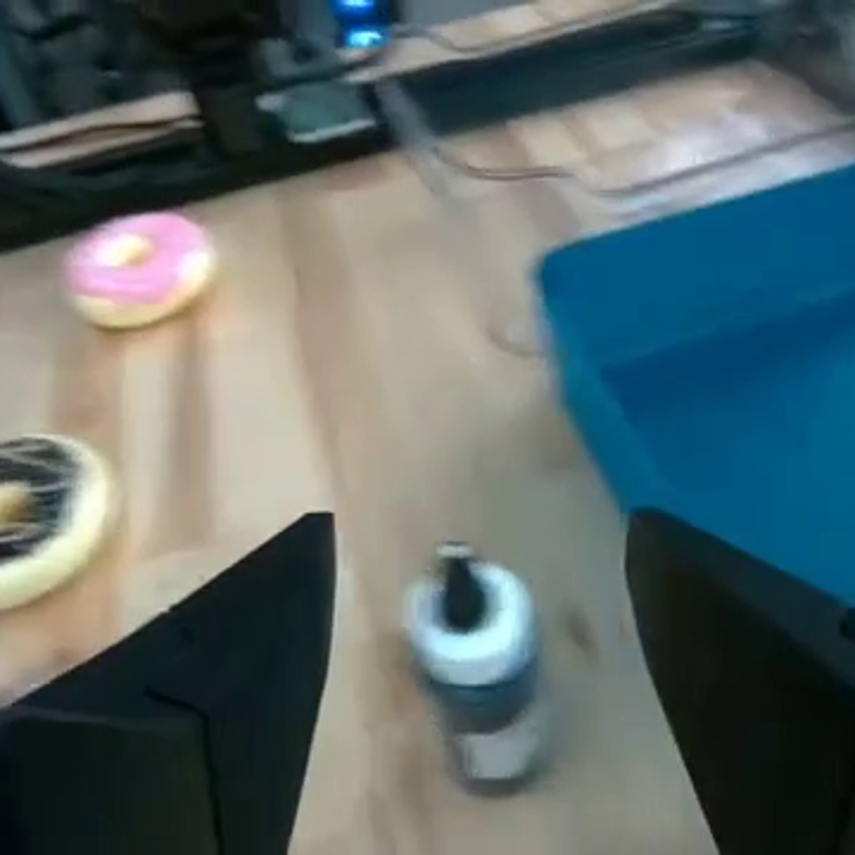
[request] The chocolate donut near (10, 518) closer than 20 centimetres to the fingertips? True or false?
[reply] False.
[request] In the tool frame, what's the up-or-down component of the offset to the small bottle near (469, 613) from the tool axis? Roughly is fine. Answer in a sentence.
[reply] In the wrist view, the vertical jog that puts the tool tip in line with the small bottle near (469, 613) is 5 centimetres down.
[request] Do you need to move left to be aligned with the pink donut near (141, 252)? True or false?
[reply] True.
[request] What distance separates the pink donut near (141, 252) from the camera? Roughly is fine. Answer in a sentence.
[reply] The scene depth at the pink donut near (141, 252) is 44 centimetres.
